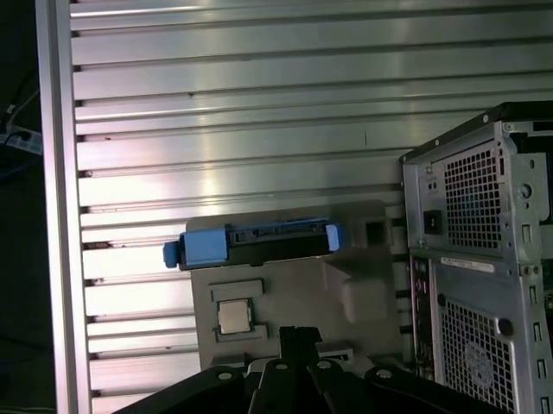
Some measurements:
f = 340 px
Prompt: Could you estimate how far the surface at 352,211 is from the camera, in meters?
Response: 0.37 m

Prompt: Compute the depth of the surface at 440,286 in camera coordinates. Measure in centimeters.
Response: 31 cm

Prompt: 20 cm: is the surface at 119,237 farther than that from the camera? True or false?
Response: True

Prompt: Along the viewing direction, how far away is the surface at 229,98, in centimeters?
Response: 39 cm

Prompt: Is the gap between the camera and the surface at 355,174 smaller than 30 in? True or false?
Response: True

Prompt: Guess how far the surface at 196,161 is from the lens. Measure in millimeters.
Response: 381 mm

